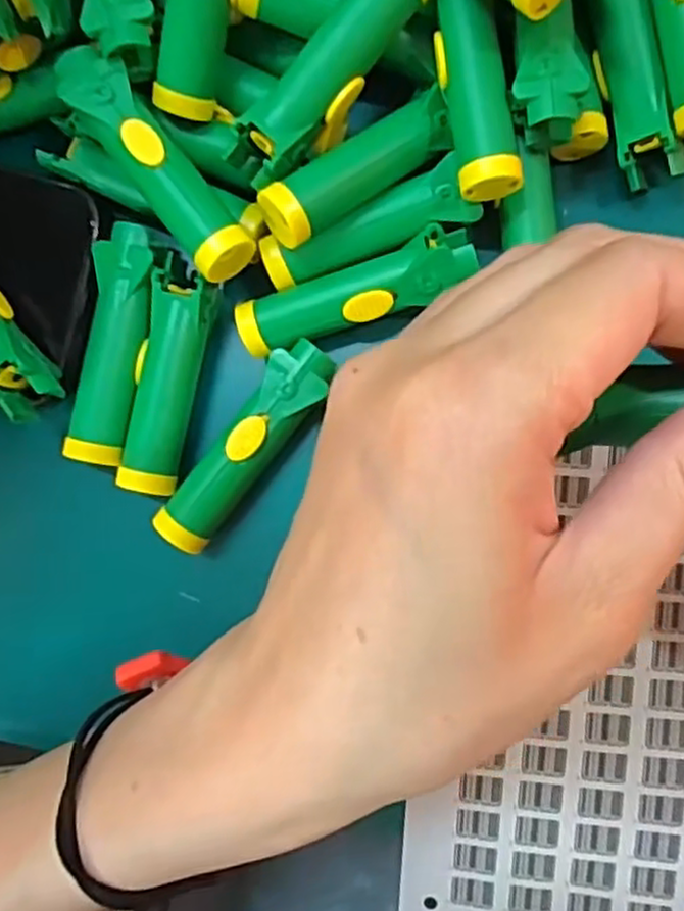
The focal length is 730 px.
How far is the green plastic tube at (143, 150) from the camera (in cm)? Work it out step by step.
Edge pixels: (66, 50), (237, 275)
Actual size ≈ 9.0 cm
Size in pixels = sqrt((237 - 66)^2 + (275 - 50)^2) = 283 px
Distance from the camera = focal length * actual size / size in pixels = 730 * 9.0 / 283 = 23.2 cm
